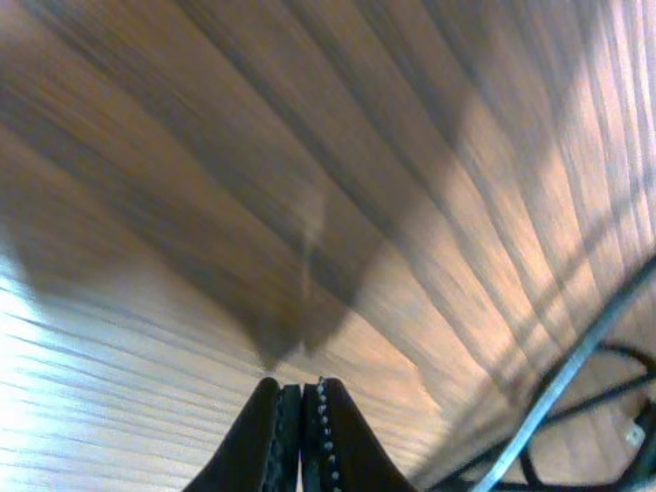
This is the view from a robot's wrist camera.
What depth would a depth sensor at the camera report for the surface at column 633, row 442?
31.2cm
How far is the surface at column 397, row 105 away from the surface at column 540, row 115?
3.8cm
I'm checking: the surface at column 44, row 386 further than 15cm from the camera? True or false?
false
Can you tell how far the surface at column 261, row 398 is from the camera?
8.1cm
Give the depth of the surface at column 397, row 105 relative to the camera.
7.9cm
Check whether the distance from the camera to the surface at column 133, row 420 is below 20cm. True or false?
true
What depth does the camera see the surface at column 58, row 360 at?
7.6cm
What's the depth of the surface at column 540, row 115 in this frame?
9.7cm
